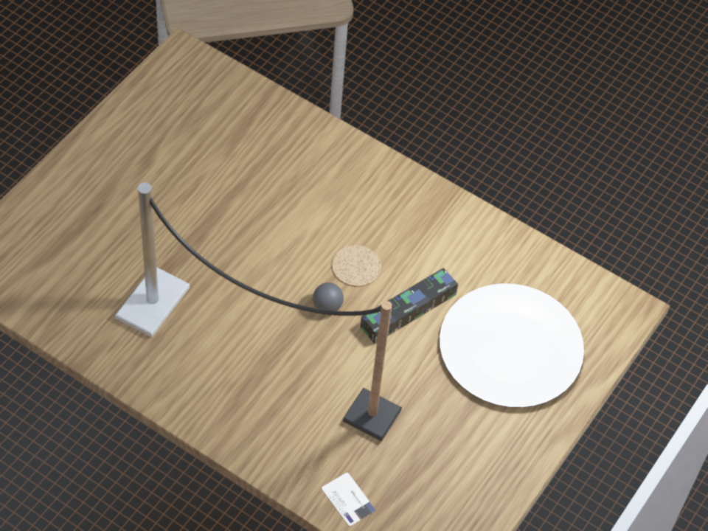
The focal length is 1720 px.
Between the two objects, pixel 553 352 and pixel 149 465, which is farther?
pixel 149 465

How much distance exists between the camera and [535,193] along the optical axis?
433.6 centimetres

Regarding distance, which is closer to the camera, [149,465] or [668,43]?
[149,465]

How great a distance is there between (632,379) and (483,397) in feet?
3.559

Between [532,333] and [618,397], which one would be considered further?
[618,397]

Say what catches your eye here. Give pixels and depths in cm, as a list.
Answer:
- card (348, 499): 293.0 cm
- plate (511, 345): 312.0 cm

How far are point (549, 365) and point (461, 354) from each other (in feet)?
0.527

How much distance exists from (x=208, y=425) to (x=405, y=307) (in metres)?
0.418

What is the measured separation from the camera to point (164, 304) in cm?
311.5

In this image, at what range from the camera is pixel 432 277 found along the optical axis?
3153mm

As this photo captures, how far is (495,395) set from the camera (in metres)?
3.048

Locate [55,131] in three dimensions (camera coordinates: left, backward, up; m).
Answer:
(0.755, -4.362, 0.339)

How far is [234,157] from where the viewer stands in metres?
3.333

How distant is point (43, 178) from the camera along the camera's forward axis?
3.279 metres

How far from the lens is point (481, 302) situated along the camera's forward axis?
10.370 ft

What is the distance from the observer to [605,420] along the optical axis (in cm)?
397.5

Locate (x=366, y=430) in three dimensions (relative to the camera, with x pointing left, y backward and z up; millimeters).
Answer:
(-22, -2994, -286)

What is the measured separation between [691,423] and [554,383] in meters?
0.331
